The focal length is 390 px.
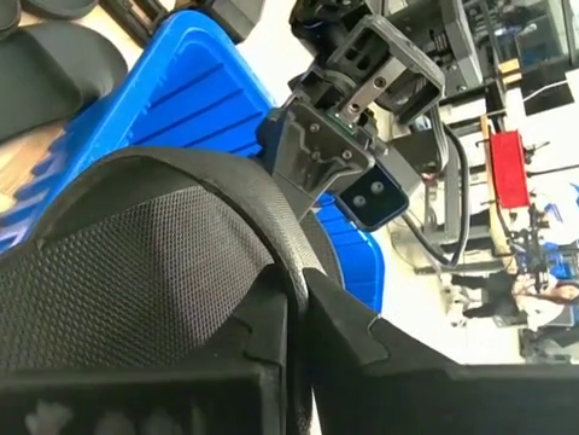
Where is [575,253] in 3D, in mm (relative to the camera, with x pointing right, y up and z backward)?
(2530, -315, -3610)

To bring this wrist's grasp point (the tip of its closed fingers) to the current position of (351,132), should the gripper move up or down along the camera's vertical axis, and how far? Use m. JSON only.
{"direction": "up", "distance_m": 0.069}

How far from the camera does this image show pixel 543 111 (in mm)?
3678

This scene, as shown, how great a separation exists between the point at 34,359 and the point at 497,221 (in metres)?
3.56

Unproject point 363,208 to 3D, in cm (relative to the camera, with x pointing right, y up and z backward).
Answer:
(5.5, 0.7, -29.9)

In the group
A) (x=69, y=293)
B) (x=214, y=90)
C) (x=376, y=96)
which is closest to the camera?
(x=69, y=293)

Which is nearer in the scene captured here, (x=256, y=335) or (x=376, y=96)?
(x=256, y=335)

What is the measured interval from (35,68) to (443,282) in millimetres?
4329

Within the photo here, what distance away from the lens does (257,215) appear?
97mm

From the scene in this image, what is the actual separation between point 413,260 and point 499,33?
2.67 metres

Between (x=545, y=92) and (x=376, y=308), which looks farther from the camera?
(x=545, y=92)

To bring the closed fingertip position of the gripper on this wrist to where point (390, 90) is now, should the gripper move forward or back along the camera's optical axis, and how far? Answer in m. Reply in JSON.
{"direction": "forward", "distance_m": 0.113}

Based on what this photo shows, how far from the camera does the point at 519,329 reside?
3960mm

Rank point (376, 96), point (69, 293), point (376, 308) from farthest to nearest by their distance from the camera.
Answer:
point (376, 308) → point (376, 96) → point (69, 293)

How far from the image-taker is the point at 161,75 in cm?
29.4

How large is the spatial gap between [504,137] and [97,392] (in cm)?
379.8

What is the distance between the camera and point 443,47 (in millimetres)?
267

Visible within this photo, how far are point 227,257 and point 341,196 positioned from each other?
17.7 centimetres

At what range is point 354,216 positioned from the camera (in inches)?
12.10

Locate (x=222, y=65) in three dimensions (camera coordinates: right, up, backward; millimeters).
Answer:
(-66, 147, -376)

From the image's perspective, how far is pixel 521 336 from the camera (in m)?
3.99

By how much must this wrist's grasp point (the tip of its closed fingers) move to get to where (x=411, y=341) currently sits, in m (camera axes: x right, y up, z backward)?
(0.017, -0.003, 0.044)

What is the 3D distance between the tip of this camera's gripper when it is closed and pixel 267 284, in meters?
0.02

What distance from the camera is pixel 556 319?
374.7 cm

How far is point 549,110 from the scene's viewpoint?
3.71m

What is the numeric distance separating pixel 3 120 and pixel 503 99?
13.621 feet

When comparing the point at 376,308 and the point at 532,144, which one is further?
the point at 532,144
